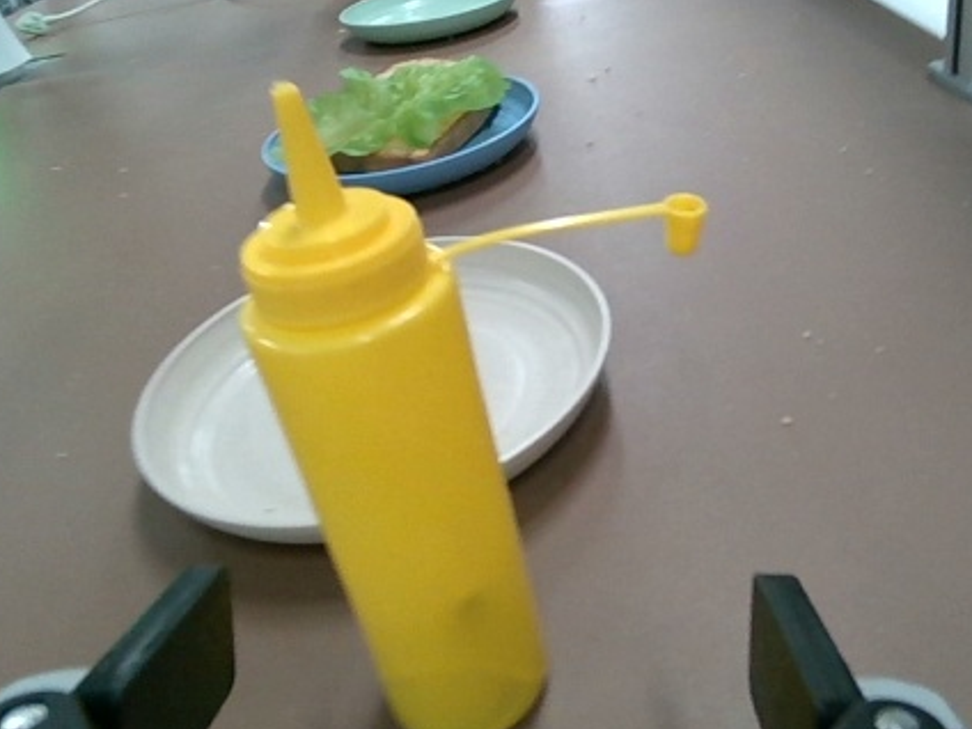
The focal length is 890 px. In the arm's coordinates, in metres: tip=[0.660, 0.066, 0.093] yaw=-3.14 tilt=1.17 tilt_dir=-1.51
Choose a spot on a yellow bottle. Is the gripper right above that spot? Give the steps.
Yellow bottle: pixel (356, 333)
Where the gripper would land: below the picture
Offset right in the picture ~ -0.023 m
Offset up in the picture ~ 0.034 m
Picture right, in the arm's axes = (cos(yaw), sin(yaw)) = (cos(-3.14), sin(-3.14)) = (-1.000, -0.002)
Picture up, in the arm's axes = (-sin(yaw), cos(yaw)) = (0.002, -1.000)
Move = offset right * picture right + offset up * picture up = -0.023 * (-1.000, -0.002) + 0.034 * (0.002, -1.000) = (0.023, -0.034) m
Goal = tip + move = (0.660, 0.066) + (0.023, -0.034) = (0.683, 0.032) m
Distance to move = sqrt(0.023**2 + (-0.034)**2) = 0.041 m
Lined up (within 0.02 m)? 0.041 >= 0.02, so no
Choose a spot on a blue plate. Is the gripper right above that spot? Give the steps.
Blue plate: pixel (503, 138)
Where the gripper would land: below the picture
Offset right in the picture ~ -0.030 m
Offset up in the picture ~ 0.428 m
Picture right, in the arm's axes = (cos(yaw), sin(yaw)) = (cos(-3.14), sin(-3.14)) = (-1.000, -0.002)
Picture up, in the arm's axes = (-sin(yaw), cos(yaw)) = (0.002, -1.000)
Move = offset right * picture right + offset up * picture up = -0.030 * (-1.000, -0.002) + 0.428 * (0.002, -1.000) = (0.031, -0.428) m
Goal = tip + move = (0.660, 0.066) + (0.031, -0.428) = (0.691, -0.362) m
Distance to move = sqrt(0.031**2 + (-0.428)**2) = 0.429 m
Lined up (within 0.02 m)? 0.429 >= 0.02, so no
